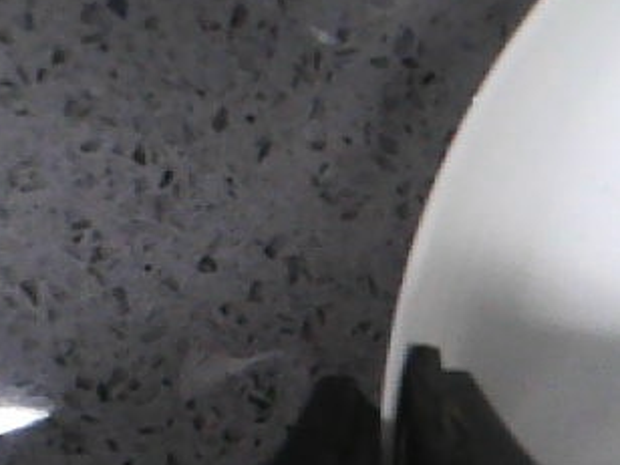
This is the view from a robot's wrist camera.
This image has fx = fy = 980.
* **lens-to-point at (377, 355) distance (millimeters):** 139
* **the point at (77, 79) depth (millimeters):** 137
* **the point at (147, 75) z-depth (millimeters):** 137
